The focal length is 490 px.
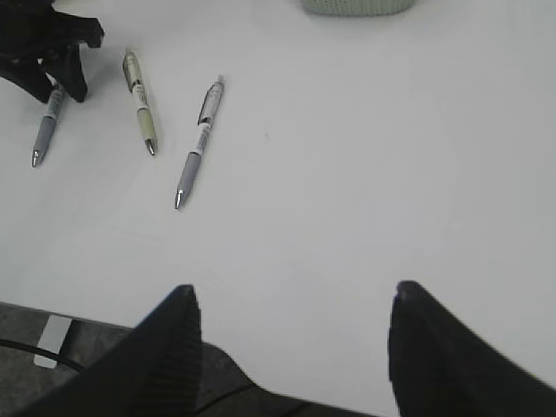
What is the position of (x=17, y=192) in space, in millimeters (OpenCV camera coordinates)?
(-252, -16, 491)

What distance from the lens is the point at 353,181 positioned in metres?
0.42

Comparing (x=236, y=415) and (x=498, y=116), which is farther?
(x=236, y=415)

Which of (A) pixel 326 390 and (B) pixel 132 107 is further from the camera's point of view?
(B) pixel 132 107

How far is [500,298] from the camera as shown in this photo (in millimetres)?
352

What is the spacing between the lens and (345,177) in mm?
423

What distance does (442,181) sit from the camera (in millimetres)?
402

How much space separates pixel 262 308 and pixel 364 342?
3.21 inches

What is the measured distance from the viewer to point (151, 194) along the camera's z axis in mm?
457

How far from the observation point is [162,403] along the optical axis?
0.09m

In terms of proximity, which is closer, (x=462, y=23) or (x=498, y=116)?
(x=498, y=116)

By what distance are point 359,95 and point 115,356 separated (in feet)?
1.33

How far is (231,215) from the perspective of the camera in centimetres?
43.0

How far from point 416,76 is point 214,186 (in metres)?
0.21

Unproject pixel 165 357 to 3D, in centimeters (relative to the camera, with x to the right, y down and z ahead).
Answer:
(-2.0, 2.7, 9.2)

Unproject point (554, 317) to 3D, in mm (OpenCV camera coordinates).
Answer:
(191, 75, 340)

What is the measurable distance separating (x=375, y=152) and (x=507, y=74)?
0.14 meters

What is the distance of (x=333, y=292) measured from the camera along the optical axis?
381 millimetres

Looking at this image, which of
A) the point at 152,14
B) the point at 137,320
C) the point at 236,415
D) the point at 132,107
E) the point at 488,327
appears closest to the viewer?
the point at 488,327

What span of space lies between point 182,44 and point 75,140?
0.15 meters

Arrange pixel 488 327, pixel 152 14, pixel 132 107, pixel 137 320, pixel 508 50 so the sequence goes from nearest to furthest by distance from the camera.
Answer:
pixel 488 327
pixel 137 320
pixel 508 50
pixel 132 107
pixel 152 14

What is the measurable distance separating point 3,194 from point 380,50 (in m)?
0.39

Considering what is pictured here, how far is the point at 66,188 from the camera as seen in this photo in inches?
18.92
